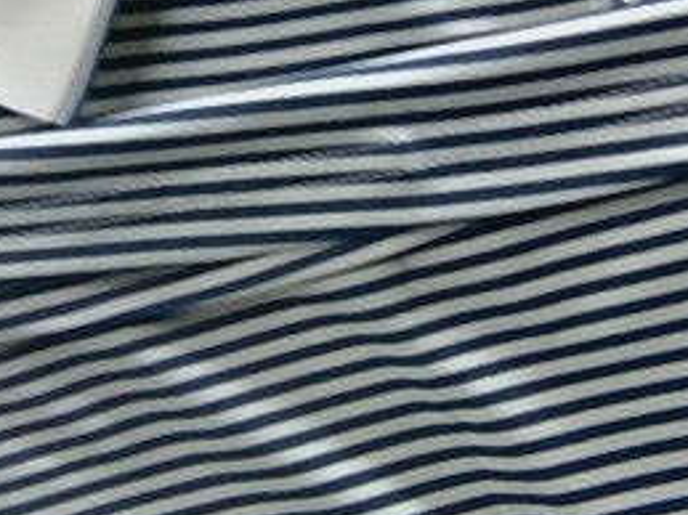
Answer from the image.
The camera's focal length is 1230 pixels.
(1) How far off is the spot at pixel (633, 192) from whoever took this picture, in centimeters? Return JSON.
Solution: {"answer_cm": 26}
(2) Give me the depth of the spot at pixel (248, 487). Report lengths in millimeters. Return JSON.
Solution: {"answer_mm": 299}
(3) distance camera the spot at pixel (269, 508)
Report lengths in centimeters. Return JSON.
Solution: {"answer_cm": 30}
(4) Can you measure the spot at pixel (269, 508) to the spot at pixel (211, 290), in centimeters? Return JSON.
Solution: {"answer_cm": 5}
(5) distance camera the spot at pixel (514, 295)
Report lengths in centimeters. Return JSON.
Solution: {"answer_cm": 28}
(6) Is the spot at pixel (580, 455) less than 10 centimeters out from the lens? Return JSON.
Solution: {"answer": false}
